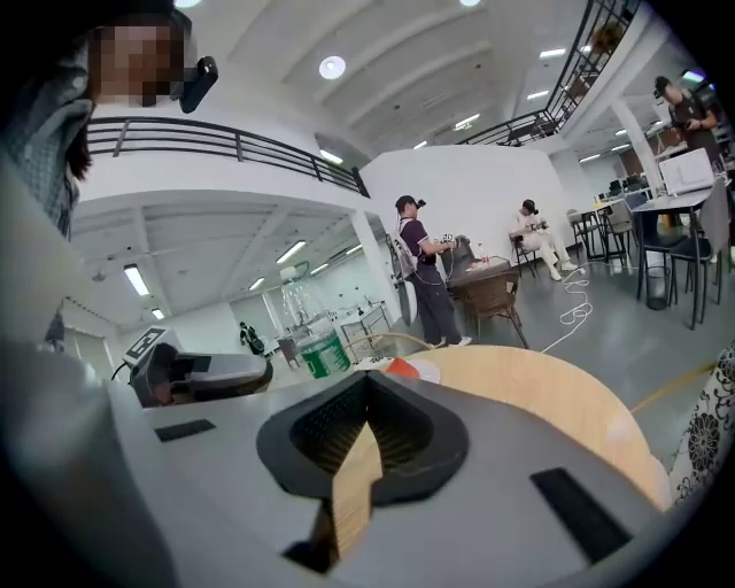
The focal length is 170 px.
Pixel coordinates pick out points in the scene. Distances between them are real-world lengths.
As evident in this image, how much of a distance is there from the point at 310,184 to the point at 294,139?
55.94 inches

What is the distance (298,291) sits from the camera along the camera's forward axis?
31.7cm

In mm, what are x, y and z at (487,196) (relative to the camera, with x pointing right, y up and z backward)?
(2157, 1642, -2543)

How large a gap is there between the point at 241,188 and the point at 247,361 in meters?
2.214

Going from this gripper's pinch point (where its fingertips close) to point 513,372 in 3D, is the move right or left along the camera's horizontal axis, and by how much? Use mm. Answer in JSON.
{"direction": "right", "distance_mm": 260}

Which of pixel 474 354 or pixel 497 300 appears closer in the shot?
pixel 474 354

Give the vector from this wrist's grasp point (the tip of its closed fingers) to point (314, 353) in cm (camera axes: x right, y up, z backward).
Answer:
(-9.1, -6.6, -19.5)

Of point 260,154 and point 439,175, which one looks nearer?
point 260,154

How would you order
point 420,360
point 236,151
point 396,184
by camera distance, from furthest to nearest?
point 396,184 > point 236,151 > point 420,360

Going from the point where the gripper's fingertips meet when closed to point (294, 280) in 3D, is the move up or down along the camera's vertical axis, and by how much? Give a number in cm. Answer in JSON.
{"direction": "up", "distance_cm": 6.8}

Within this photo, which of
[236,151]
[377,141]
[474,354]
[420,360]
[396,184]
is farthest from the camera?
[377,141]

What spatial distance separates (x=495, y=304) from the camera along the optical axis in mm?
1104

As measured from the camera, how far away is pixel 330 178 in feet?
10.496

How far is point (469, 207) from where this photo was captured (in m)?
2.735

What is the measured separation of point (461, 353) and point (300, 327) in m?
0.354

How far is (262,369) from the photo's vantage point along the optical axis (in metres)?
0.141

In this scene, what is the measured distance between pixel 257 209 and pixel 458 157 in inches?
144.81

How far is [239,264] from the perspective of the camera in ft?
11.151

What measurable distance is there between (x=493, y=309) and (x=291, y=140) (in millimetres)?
4141

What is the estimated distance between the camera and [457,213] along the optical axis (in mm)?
2855

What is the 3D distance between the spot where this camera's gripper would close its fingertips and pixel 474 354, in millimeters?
342

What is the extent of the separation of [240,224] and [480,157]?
438.7 centimetres

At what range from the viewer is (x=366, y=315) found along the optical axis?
262.8cm

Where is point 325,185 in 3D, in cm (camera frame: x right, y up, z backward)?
(-73.3, 181.8, -276.6)

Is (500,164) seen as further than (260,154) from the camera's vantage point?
Yes

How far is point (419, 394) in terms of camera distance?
0.074 m

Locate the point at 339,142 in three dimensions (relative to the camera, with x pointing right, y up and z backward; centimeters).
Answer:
(-73.1, 383.5, -376.8)
